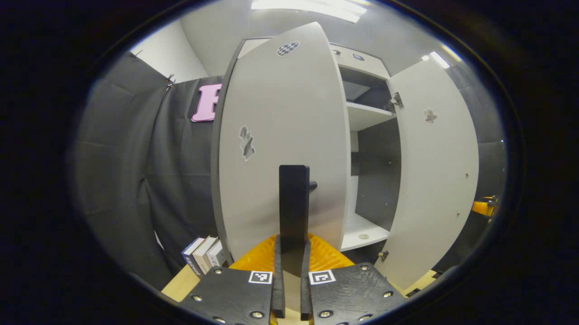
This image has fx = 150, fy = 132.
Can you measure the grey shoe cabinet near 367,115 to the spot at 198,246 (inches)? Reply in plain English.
Straight-line distance, the grey shoe cabinet near 367,115 to the spot at 198,246: 33.0 inches.

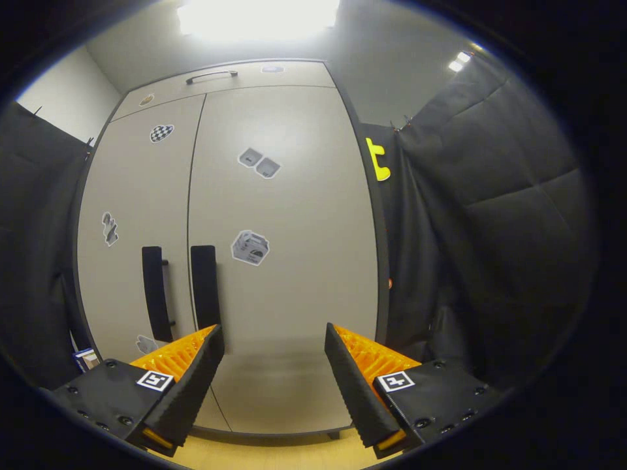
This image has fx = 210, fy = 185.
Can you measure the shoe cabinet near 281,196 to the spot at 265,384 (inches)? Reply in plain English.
Straight-line distance, the shoe cabinet near 281,196 to the spot at 265,384: 12.1 inches.

